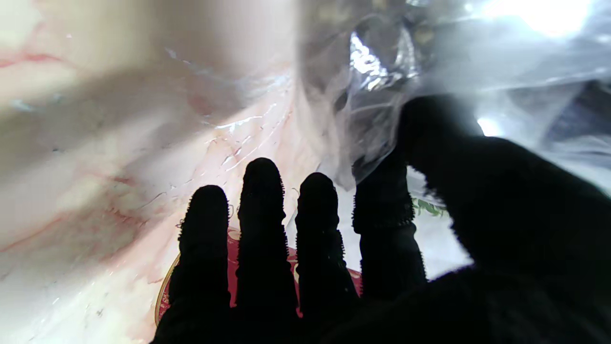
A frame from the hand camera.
<question>camera to the spot at [297, 47] distance pls</question>
<answer>Approx. 0.371 m</answer>
<question>camera to the spot at [30, 99] distance pls</question>
<answer>Approx. 0.098 m</answer>
<question>camera to the spot at [83, 154] distance pls</question>
<answer>Approx. 0.123 m</answer>
